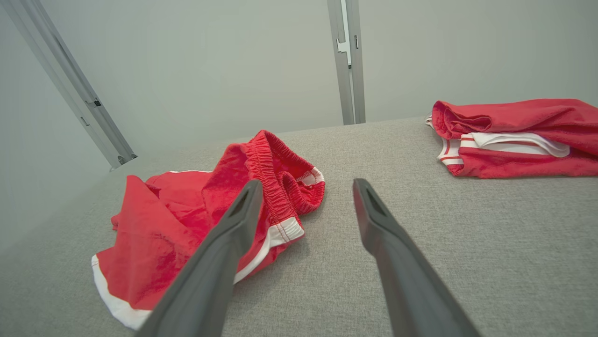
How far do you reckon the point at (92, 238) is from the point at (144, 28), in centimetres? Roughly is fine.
72
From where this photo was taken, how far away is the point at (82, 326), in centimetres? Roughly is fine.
23
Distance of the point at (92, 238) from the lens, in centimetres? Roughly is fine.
33
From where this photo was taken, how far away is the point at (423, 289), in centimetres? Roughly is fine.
6
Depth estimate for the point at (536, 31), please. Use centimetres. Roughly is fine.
54
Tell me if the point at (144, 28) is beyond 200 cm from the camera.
no
